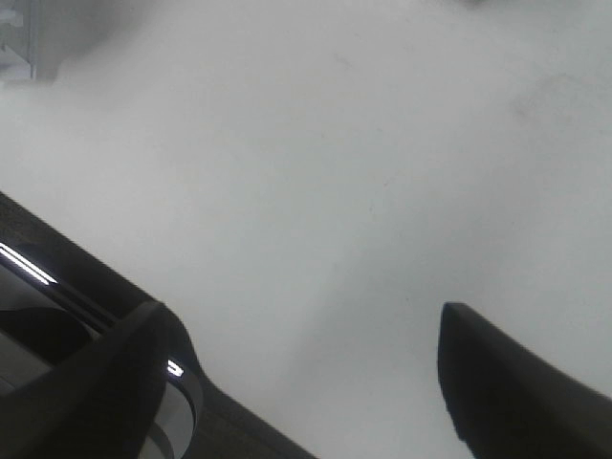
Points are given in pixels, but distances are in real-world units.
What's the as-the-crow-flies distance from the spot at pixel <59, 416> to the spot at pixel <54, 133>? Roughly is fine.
13 in
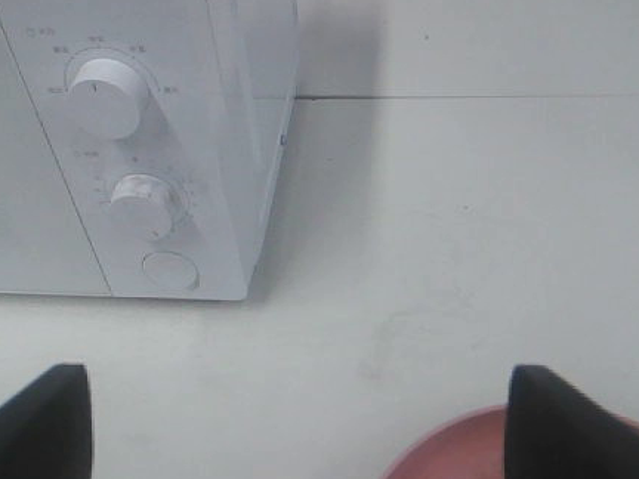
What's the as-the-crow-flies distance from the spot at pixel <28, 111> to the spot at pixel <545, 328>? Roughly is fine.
13 in
